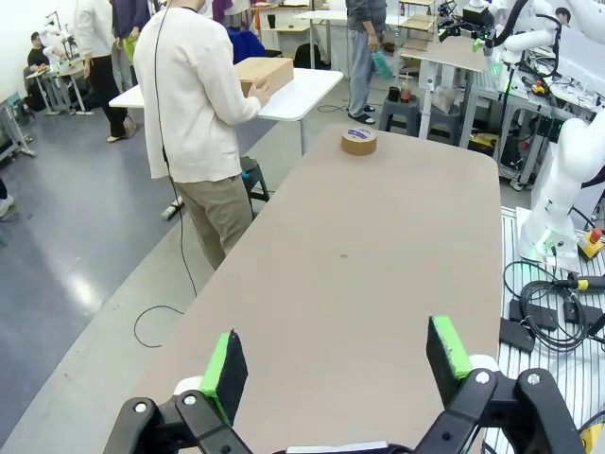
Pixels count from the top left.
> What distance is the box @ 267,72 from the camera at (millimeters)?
About 1330 mm.
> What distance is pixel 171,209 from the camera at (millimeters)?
About 2167 mm.
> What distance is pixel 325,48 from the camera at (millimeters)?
About 3662 mm.
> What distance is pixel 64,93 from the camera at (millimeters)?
About 3554 mm.
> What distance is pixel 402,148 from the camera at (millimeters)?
About 1039 mm.
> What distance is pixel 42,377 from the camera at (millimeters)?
About 1340 mm.
